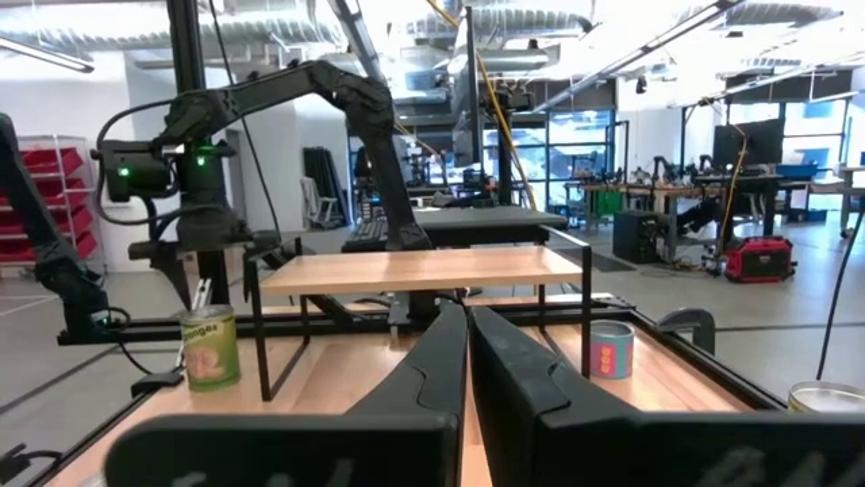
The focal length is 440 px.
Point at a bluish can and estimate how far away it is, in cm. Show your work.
Location: (611, 332)
Opposite edges: (612, 321), (612, 378)
Size in the image = 378 - 321 = 57 px
Real size ≈ 7.6 cm
Distance = focal length * real size / size in the image = 440 * 7.6 / 57 = 58.7 cm
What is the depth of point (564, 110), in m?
5.49
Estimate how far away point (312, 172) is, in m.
5.59
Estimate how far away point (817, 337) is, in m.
2.81
